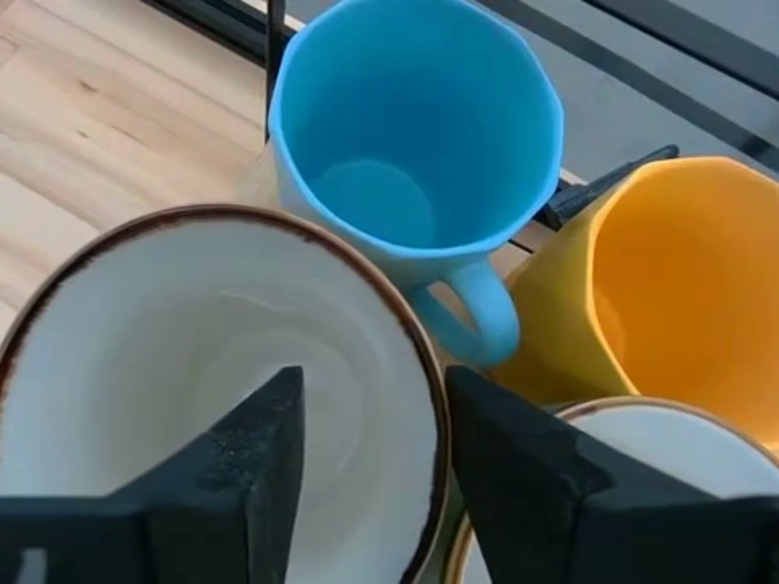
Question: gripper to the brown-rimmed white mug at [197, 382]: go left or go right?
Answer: left

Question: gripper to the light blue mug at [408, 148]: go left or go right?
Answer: right

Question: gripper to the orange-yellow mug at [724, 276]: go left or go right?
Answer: right

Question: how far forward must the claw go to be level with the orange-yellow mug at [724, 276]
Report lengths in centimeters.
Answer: 7.7 centimeters

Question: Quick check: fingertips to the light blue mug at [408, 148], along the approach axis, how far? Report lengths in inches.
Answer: 5.4 inches

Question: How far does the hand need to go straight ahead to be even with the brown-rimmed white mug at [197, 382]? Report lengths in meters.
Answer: 0.008 meters

